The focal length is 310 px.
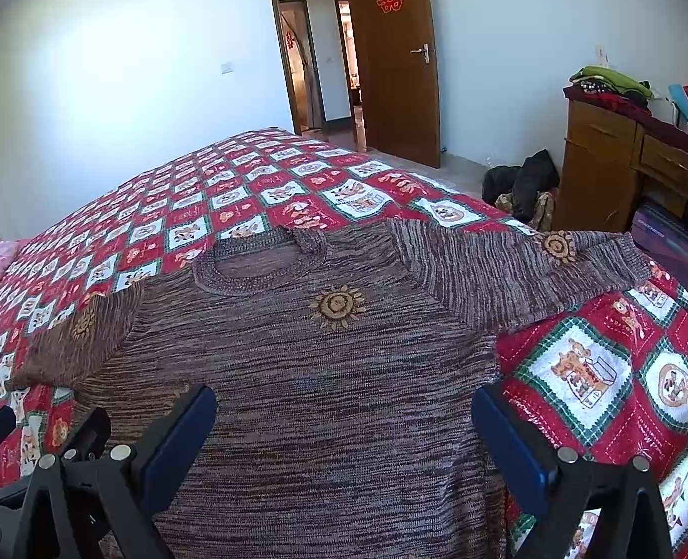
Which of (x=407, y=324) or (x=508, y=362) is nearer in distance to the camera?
(x=508, y=362)

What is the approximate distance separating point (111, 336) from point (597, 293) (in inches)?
21.52

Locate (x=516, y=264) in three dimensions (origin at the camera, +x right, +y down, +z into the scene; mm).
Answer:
(188, -18, 300)

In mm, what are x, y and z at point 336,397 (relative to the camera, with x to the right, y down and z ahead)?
(-6, 87, 218)

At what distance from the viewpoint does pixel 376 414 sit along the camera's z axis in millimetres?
204

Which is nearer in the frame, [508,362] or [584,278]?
[508,362]

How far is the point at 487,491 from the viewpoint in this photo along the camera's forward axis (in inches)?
6.13

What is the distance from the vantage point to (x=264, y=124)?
7.023 ft

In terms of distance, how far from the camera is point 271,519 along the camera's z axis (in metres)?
0.154

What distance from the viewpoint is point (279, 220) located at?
0.466 m

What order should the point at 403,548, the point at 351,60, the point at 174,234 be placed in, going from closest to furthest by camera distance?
the point at 403,548
the point at 174,234
the point at 351,60

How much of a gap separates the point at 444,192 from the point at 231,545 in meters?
0.533

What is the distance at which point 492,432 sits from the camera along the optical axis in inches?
3.27

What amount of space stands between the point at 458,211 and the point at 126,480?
45.8 cm

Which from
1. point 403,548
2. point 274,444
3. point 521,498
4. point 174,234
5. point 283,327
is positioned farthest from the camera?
point 174,234

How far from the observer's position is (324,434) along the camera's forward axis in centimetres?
19.8

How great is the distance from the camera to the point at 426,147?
2234 mm

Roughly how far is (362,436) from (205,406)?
135 millimetres

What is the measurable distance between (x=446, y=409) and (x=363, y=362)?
7.5cm

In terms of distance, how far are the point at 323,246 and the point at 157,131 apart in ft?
7.148

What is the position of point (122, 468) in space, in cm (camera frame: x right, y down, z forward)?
(-5.5, 4.6, 5.0)

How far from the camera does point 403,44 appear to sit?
1.822 m
